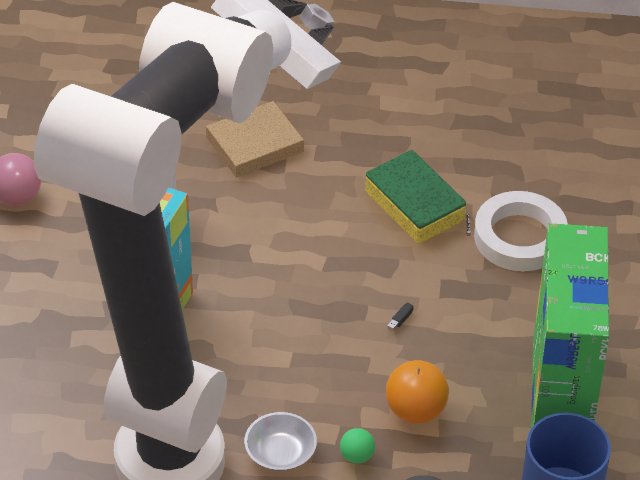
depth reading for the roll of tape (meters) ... 2.70
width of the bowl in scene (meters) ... 0.08
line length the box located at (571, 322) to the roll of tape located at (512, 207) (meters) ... 0.40
